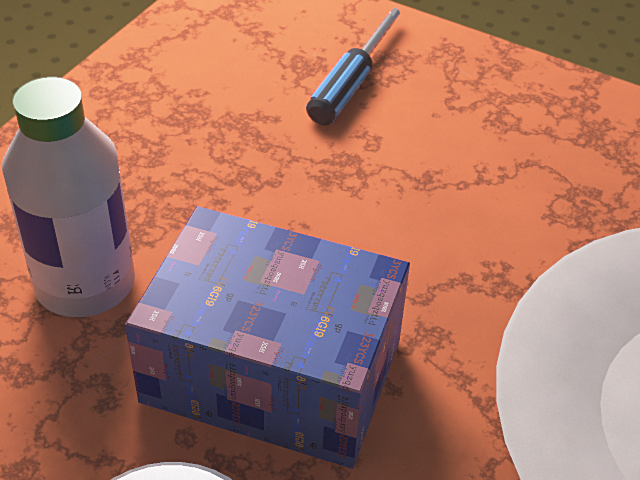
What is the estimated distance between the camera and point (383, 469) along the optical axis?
483 millimetres

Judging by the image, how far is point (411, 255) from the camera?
1.890 feet

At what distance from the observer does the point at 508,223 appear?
59.5 cm

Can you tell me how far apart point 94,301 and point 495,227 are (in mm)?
227

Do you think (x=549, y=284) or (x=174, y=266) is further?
(x=549, y=284)

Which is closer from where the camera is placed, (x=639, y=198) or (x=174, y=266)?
(x=174, y=266)

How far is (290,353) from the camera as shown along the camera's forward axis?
450 millimetres

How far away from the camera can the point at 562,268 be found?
54.7 centimetres

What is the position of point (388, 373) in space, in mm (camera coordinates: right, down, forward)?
(34, 67, 520)

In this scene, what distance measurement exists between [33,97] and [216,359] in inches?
5.67

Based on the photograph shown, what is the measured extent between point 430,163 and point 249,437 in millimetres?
219

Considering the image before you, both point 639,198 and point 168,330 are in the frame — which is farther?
point 639,198

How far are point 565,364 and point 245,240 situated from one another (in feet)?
0.555

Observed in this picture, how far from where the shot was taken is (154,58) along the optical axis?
2.271 feet

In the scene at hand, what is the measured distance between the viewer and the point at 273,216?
1.949ft

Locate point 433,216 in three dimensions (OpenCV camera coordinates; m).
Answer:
(0.065, -0.013, 0.598)

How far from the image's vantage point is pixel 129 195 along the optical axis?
602 mm
